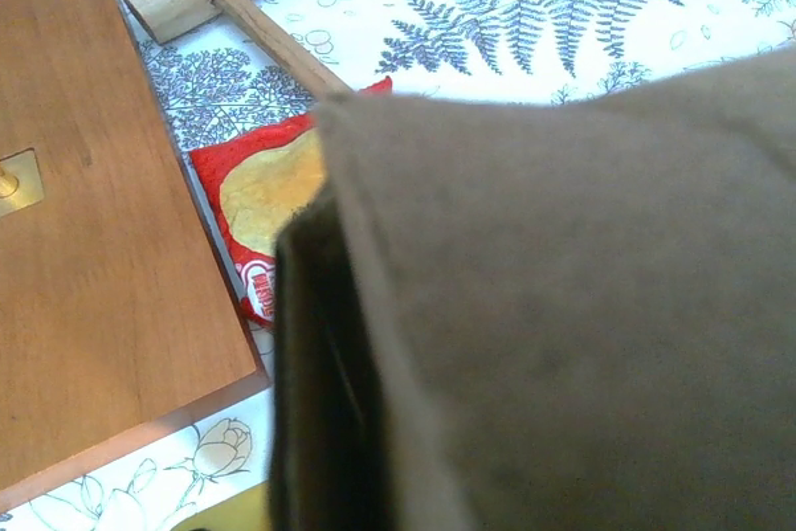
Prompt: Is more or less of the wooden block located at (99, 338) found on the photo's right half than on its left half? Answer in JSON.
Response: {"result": "less"}

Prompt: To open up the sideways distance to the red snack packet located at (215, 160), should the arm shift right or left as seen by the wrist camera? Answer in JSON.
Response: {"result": "right"}

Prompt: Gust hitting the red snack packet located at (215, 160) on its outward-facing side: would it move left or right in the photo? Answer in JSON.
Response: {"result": "right"}

